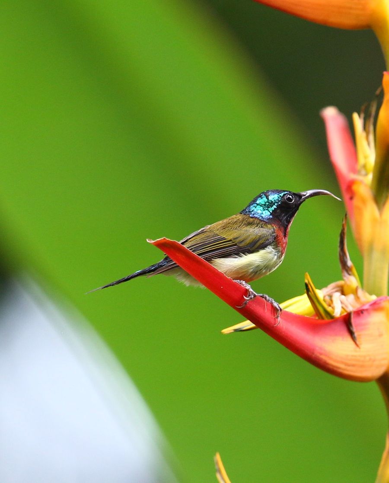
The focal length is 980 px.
[request] Roughly how long would you say the sunbird is? Use cm. Digits only.
[reply] 9.7
